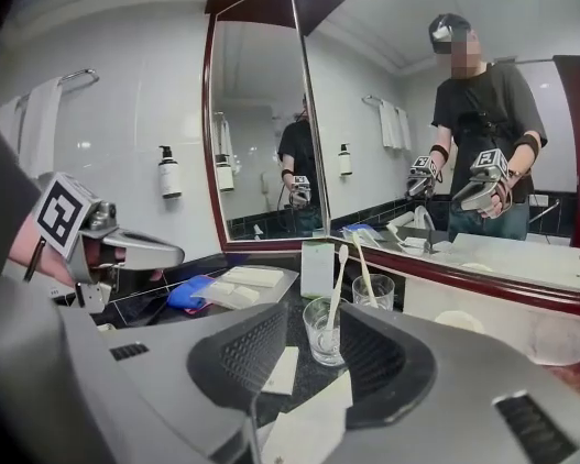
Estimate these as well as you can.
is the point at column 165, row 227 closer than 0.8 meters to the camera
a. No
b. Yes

b.

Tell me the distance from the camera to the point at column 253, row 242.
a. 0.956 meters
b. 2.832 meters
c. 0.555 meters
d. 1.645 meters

c.

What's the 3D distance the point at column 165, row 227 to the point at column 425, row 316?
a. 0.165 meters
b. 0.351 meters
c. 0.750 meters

c.

